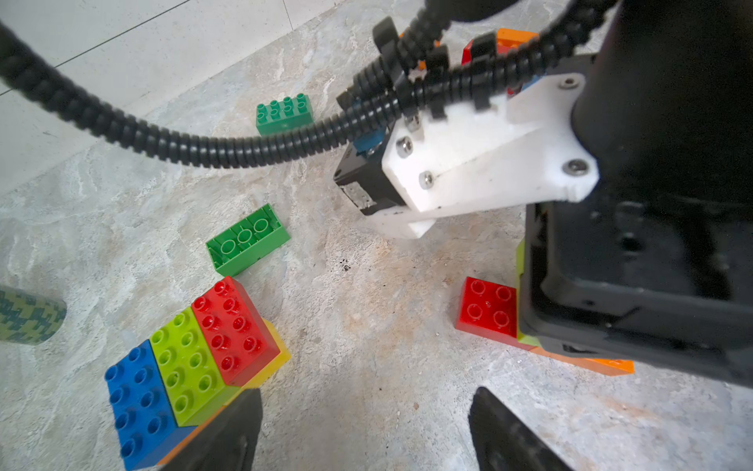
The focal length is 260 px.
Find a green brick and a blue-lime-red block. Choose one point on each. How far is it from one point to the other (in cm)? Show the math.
Green brick: at (252, 238), depth ≈ 22.4 cm
Blue-lime-red block: at (150, 434), depth ≈ 14.5 cm
Offset across the image ≈ 10.6 cm
Depth offset = 22.4 - 14.5 = 7.9 cm
Straight-line distance = √(offset across the image² + depth offset²) = √(10.6² + 7.9²) = 13.2 cm
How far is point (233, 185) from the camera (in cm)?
28.4
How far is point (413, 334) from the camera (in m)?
0.188
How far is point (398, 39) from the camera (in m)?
0.082
